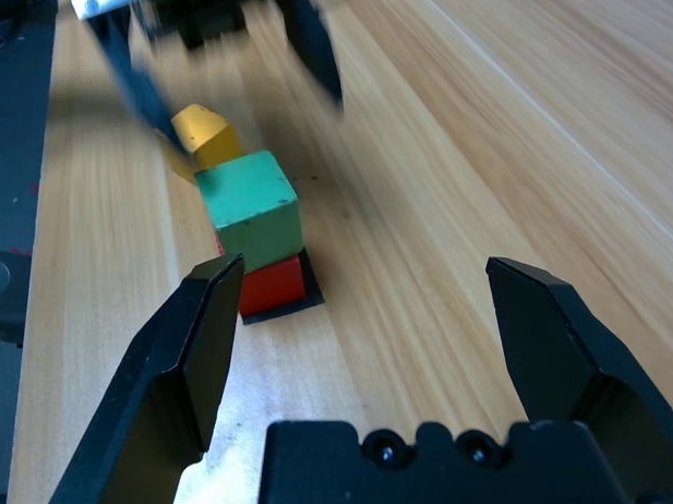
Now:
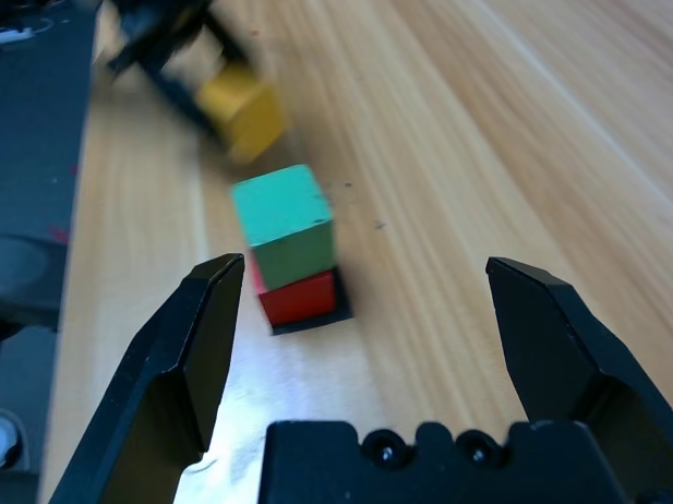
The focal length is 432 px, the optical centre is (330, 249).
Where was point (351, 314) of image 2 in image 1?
[321, 300]
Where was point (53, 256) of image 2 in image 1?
[15, 271]
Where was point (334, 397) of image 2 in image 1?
[308, 380]
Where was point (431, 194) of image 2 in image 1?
[395, 183]
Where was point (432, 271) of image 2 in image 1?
[399, 254]
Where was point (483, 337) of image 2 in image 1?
[451, 314]
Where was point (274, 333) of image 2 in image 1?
[245, 322]
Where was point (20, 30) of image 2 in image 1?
out of view
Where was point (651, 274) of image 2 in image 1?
[604, 247]
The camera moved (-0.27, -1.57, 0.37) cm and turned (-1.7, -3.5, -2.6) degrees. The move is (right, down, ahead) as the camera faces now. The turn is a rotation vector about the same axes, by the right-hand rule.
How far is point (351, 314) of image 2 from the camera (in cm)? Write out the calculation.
Match in image 1: (321, 300)
Lens distortion: small
Without the rotation = (321, 300) rotated by (1.7, 3.5, 2.6) degrees = (345, 287)
Parallax in y = 287 − 314 = -27 px
Pixels from centre = 287 − 249 = 38 px
Depth = (focal length × move down − pixels from centre × move ahead) ÷ parallax = (432 × (-1.57) − 38 × 0.37) ÷ (-27) = (-678.24 − 14.06) ÷ (-27) = -692.3 ÷ (-27) = 25.6 cm
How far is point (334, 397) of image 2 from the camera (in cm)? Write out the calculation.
Match in image 1: (308, 380)
Lens distortion: small
Without the rotation = (308, 380) rotated by (1.7, 3.5, 2.6) degrees = (329, 365)
Parallax in y = 365 − 397 = -32 px
Pixels from centre = 365 − 249 = 116 px
Depth = (focal length × move down − pixels from centre × move ahead) ÷ parallax = (432 × (-1.57) − 116 × 0.37) ÷ (-32) = (-678.24 − 42.92) ÷ (-32) = -721.16 ÷ (-32) = 22.5 cm
